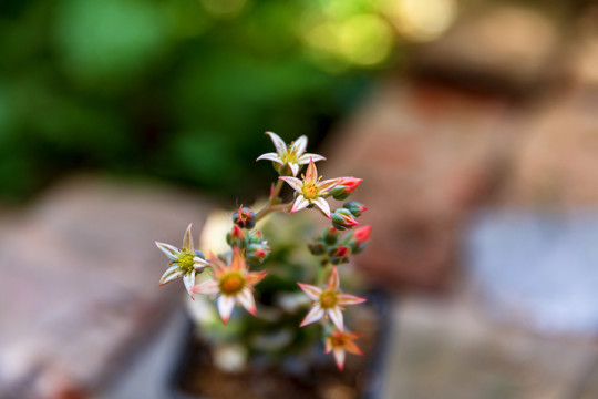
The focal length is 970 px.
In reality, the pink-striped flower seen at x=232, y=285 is 1.6 cm wide.
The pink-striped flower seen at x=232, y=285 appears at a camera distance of 20.5 cm.
